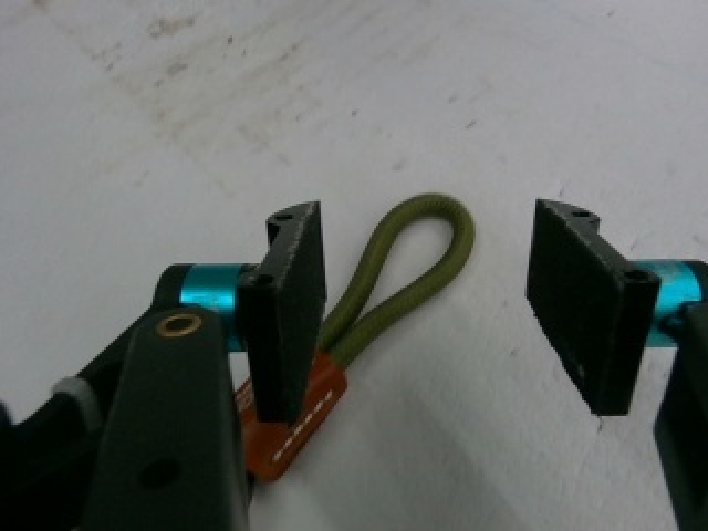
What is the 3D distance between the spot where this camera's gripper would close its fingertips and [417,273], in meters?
0.037

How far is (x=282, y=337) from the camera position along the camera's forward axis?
0.080 meters

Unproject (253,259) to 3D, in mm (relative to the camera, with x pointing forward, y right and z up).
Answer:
(158, -32, 2)

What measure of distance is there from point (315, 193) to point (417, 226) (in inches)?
1.49

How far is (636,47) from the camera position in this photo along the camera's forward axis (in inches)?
7.22

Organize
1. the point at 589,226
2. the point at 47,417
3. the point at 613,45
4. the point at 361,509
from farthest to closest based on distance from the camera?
1. the point at 613,45
2. the point at 361,509
3. the point at 589,226
4. the point at 47,417

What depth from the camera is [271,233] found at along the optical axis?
10.4 cm

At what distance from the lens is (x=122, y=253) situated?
0.543ft

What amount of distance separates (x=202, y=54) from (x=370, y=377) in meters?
0.160

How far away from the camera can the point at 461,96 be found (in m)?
0.182

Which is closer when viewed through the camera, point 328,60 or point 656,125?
point 656,125

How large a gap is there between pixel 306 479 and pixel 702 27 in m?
0.225

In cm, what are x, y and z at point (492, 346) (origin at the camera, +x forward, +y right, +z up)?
(13.4, 3.9, -2.3)

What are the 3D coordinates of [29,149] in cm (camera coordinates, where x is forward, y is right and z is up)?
(19.5, -12.5, 4.5)

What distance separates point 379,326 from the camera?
137 mm

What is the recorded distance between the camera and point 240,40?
0.212 metres

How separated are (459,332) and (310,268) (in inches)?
2.21

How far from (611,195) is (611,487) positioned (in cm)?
9.0

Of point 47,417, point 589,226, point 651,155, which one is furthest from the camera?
point 651,155

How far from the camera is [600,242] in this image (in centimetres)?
8.4

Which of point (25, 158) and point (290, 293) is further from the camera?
point (25, 158)

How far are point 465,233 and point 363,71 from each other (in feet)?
0.289

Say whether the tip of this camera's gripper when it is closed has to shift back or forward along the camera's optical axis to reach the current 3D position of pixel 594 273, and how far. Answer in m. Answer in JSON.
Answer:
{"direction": "back", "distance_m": 0.033}

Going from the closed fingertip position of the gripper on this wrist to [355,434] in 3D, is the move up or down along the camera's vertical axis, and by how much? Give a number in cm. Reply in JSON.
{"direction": "down", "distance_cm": 3.8}

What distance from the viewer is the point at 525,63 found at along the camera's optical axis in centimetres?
18.6

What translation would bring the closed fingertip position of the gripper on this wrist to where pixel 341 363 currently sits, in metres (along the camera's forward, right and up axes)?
(0.021, -0.020, -0.020)
